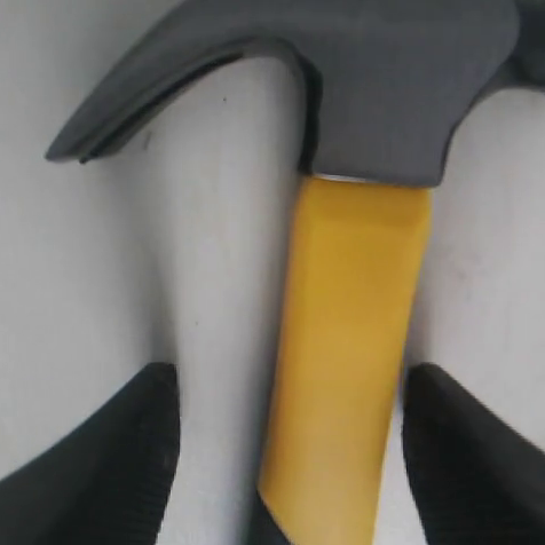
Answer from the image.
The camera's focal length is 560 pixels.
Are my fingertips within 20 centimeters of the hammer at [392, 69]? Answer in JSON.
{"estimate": true}
